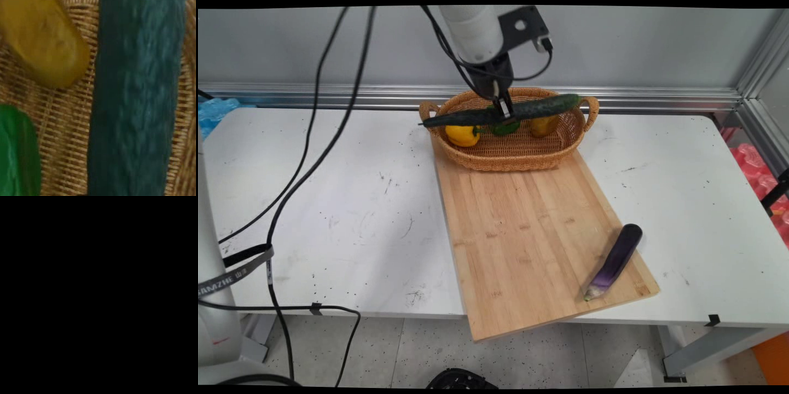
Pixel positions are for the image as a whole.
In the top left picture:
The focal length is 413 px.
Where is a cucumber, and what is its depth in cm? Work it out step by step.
Location: (138, 116)
Edge pixels: (90, 124), (172, 130)
Size in pixels = √((172 − 90)² + (130 − 124)²) = 82 px
Physical size ≈ 2.9 cm
Depth = focal length × physical size / size in pixels = 413 × 2.9 / 82 = 14.6 cm
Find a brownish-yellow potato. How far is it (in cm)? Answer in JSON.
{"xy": [40, 33], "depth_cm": 29.4}
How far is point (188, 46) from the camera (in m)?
0.31
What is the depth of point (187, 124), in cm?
31.2
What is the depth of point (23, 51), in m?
0.30
